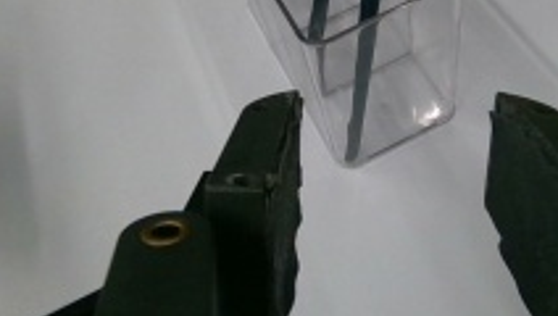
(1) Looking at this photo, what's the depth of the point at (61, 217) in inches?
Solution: 10.8 inches
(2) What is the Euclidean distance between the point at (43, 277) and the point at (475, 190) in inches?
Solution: 7.4 inches
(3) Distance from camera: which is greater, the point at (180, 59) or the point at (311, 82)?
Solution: the point at (180, 59)
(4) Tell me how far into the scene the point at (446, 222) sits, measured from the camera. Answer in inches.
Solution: 9.1 inches
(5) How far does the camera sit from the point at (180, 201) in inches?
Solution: 10.4 inches
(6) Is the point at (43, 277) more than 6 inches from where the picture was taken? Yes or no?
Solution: yes
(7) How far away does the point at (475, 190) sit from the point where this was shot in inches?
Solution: 9.3 inches
